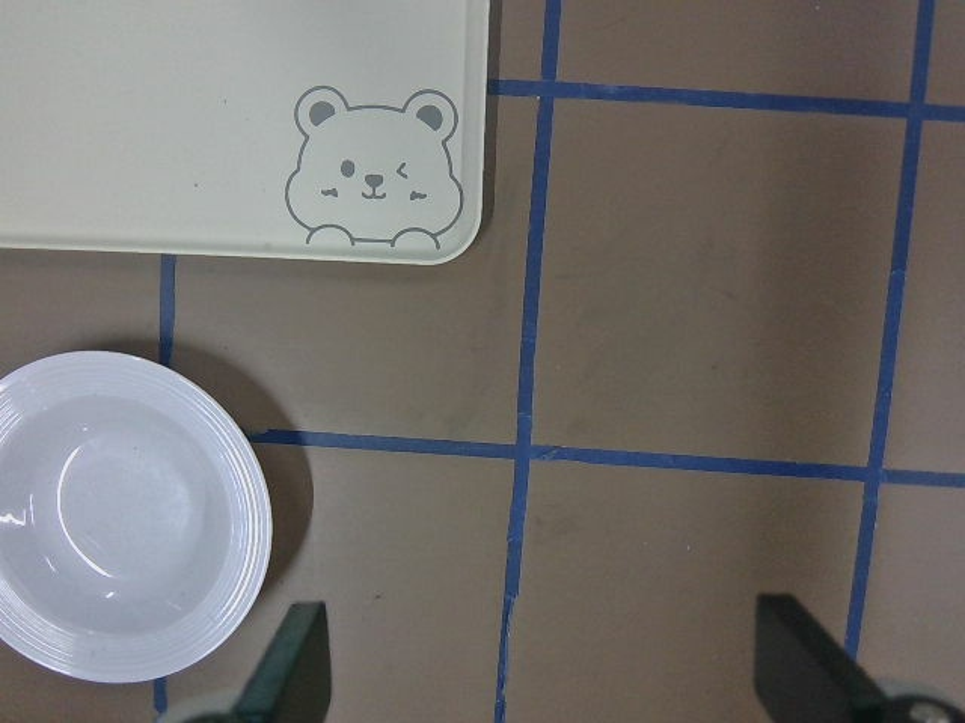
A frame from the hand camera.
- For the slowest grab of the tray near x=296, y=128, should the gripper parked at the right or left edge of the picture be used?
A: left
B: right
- B
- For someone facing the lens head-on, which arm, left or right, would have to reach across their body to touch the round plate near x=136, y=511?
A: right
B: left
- B
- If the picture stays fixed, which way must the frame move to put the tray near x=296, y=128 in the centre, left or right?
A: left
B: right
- A
